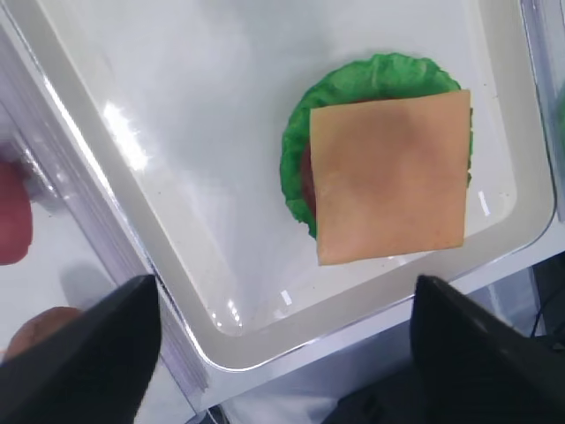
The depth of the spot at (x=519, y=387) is 7 centimetres.
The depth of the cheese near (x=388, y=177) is 23 centimetres.
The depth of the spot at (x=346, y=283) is 31 centimetres.
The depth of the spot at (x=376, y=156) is 23 centimetres.
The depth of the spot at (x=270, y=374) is 32 centimetres.
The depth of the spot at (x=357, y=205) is 24 centimetres.
